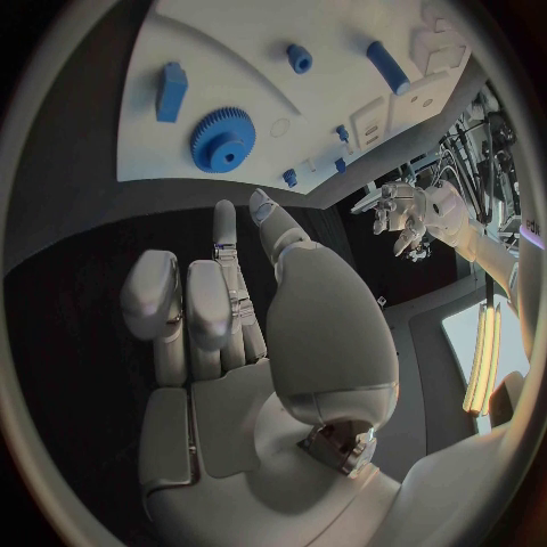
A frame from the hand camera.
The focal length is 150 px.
Along the viewing direction, how far away is pixel (277, 185) (m)?
0.261
How much distance separates the camera from pixel (385, 286) (m)?
2.395
Depth check: which is nearer the camera, pixel (193, 199) or pixel (336, 231)?
pixel (193, 199)
Would pixel (382, 295) be farther from the viewpoint than pixel (294, 199)? Reply YES or NO.
YES
Let me know the depth of pixel (178, 202). Use m.
0.173
Please give distance of pixel (385, 286) from pixel (294, 199). Use m.
2.923
